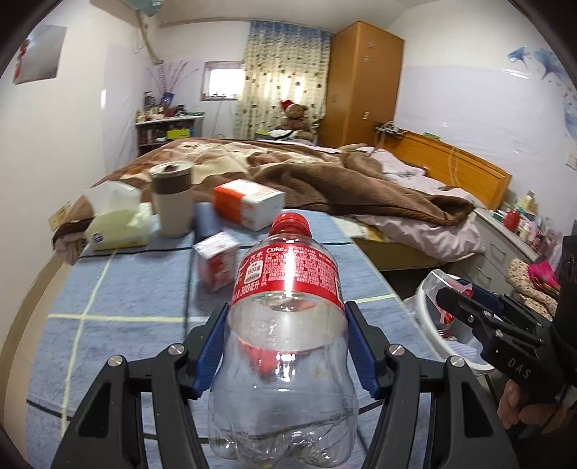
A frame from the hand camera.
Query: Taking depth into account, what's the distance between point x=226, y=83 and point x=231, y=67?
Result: 222mm
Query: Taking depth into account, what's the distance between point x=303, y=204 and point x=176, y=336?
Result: 601mm
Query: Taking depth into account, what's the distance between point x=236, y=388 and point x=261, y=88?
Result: 2774mm
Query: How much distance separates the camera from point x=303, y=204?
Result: 740mm
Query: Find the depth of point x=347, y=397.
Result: 72mm
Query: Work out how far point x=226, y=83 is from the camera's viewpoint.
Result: 2023mm
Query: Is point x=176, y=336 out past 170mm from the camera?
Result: yes
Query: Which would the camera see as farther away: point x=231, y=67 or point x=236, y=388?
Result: point x=231, y=67
